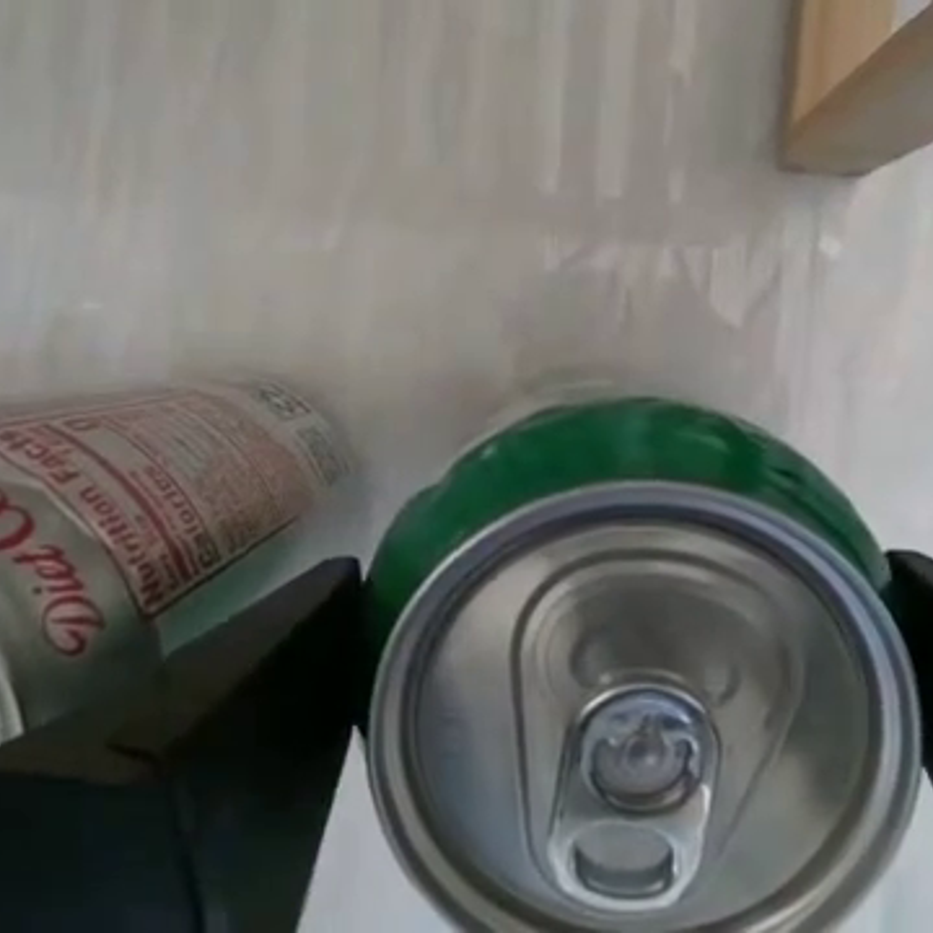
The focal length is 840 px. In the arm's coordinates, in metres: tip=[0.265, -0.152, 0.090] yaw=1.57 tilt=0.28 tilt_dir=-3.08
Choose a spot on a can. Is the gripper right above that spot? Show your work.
Can: pixel (646, 716)
Going straight down, the gripper lands at: (614, 604)
Offset right in the image ≈ 0.001 m
Offset up in the image ≈ -0.004 m
Image right, in the arm's axes = (cos(yaw), sin(yaw)) = (cos(1.57), sin(1.57)) = (0.001, 1.000)
Image up, in the arm's axes = (-sin(yaw), cos(yaw)) = (-1.000, 0.001)
Move = offset right × image right + offset up × image up = 0.001 × (0.001, 1.000) + (-0.004) × (-1.000, 0.001) = (0.004, 0.001) m
Target = tip + move = (0.265, -0.152) + (0.004, 0.001) = (0.269, -0.151) m
Distance to move = √(0.004² + 0.001²) = 0.004 m
Lined up (within 0.02 m)? 0.004 < 0.02, so yes
